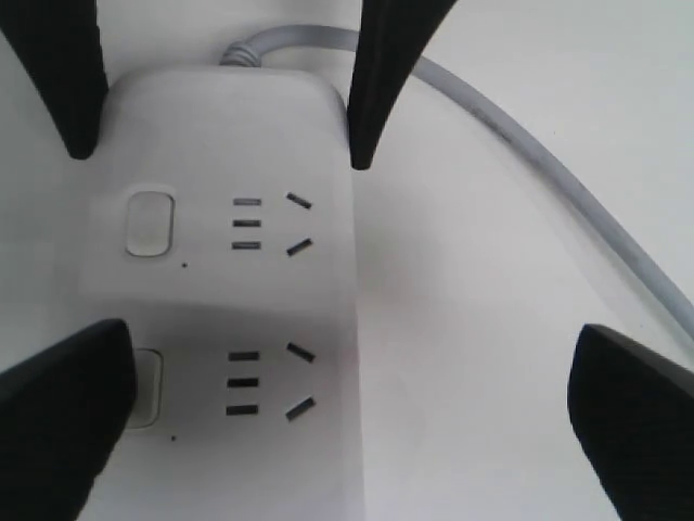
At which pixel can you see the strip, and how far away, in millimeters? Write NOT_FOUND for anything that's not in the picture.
(218, 121), 158 millimetres

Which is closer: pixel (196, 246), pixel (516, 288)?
Pixel (196, 246) is closer to the camera.

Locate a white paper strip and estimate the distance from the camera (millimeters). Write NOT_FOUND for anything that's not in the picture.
NOT_FOUND

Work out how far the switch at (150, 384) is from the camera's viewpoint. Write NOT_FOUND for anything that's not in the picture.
133 millimetres from the camera.

